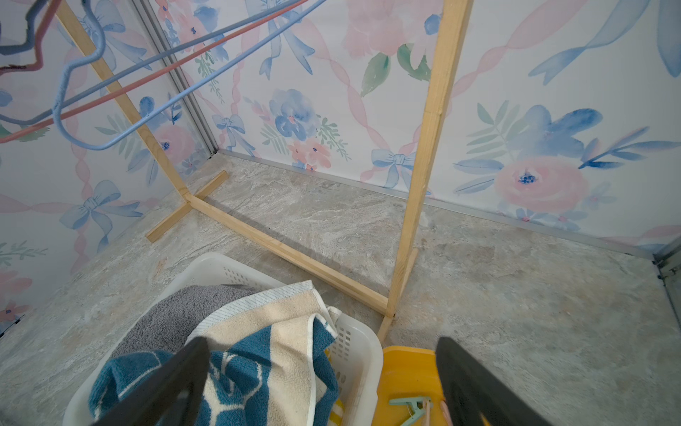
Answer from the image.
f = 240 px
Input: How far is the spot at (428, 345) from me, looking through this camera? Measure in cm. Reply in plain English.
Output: Depth: 39.4 centimeters.
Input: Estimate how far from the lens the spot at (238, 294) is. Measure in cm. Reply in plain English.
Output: Roughly 33.6 centimeters.
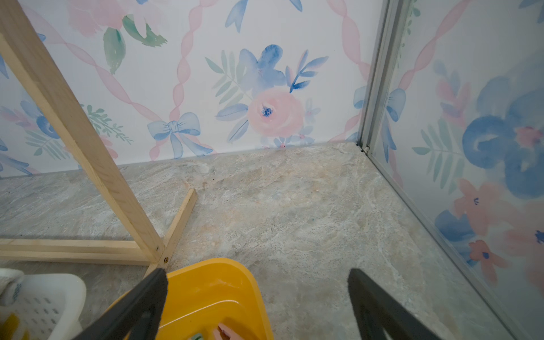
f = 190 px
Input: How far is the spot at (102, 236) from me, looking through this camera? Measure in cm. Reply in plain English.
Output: Depth: 34.9 centimeters.
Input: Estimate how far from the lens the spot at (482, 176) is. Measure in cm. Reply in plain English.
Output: Roughly 25.6 centimeters.
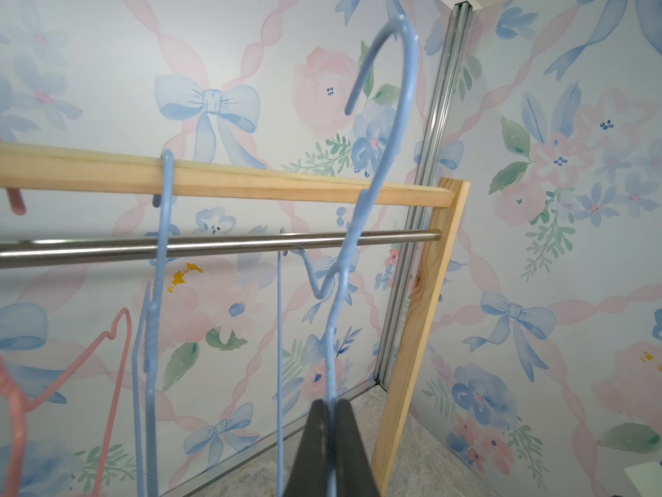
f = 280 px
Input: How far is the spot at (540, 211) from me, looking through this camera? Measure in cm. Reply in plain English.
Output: Depth: 55.6 centimeters.
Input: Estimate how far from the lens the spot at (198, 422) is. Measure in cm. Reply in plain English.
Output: Roughly 54.3 centimeters.
